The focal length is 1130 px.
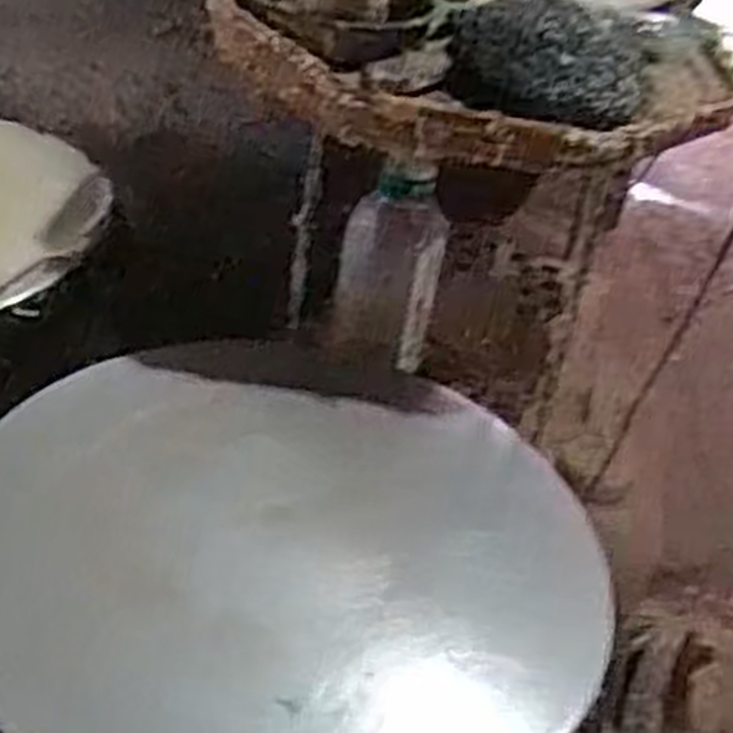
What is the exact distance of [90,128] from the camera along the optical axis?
3.891 feet

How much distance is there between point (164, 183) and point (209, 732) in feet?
2.589

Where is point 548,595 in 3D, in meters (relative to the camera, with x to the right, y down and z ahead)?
(0.099, 0.126, 0.641)

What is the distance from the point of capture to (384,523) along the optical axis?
26.82 inches

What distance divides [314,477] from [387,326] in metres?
0.285

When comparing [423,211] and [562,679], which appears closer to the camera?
[562,679]

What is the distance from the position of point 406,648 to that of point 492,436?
0.205 meters

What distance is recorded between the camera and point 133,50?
1.125 meters

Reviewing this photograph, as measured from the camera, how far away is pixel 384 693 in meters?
0.577

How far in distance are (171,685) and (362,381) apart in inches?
11.02

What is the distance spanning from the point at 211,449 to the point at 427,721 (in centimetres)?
23.9

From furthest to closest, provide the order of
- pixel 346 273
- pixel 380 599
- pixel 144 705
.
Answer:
pixel 346 273
pixel 380 599
pixel 144 705

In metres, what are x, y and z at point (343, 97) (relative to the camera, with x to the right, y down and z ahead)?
(-0.015, -0.172, 0.719)

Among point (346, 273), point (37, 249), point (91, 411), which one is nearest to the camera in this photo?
point (91, 411)

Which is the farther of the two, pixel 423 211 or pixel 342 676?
pixel 423 211

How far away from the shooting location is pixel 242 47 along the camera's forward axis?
76.1 cm

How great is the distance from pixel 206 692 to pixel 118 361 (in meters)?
0.289

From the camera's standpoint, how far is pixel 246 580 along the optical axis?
24.78 inches

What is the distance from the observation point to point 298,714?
56.1 centimetres

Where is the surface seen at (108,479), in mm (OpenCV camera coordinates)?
(-160, 70, 695)

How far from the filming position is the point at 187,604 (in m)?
0.611

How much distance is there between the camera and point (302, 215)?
0.894 meters
